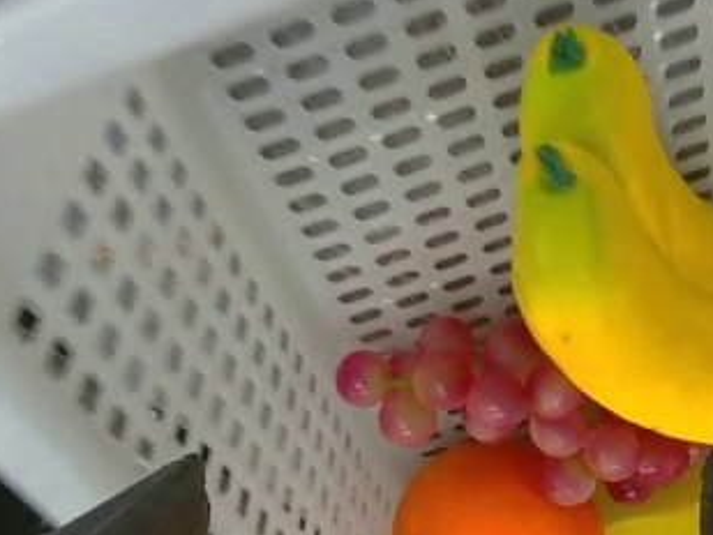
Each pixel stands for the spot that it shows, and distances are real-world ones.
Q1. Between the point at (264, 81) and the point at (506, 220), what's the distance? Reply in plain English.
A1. The Euclidean distance from the point at (264, 81) to the point at (506, 220) measures 0.084 m.

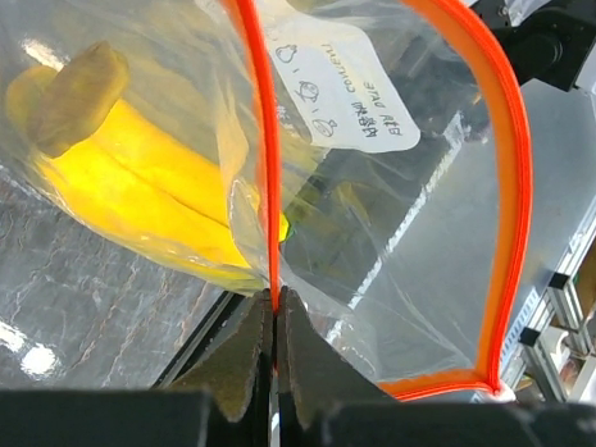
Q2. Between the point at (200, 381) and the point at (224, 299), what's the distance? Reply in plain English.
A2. The Euclidean distance from the point at (200, 381) to the point at (224, 299) measures 0.340 m.

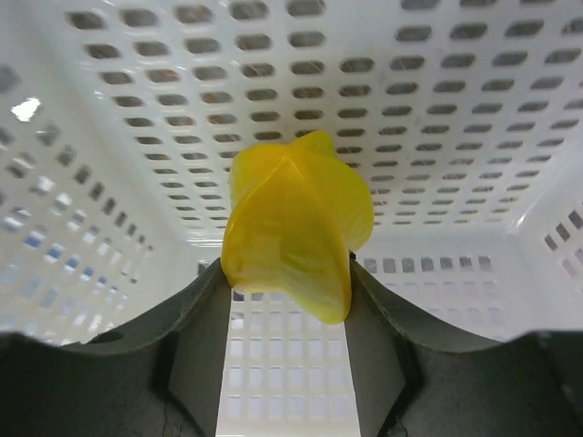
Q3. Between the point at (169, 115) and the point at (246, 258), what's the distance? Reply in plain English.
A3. The Euclidean distance from the point at (169, 115) to the point at (246, 258) measures 0.059 m.

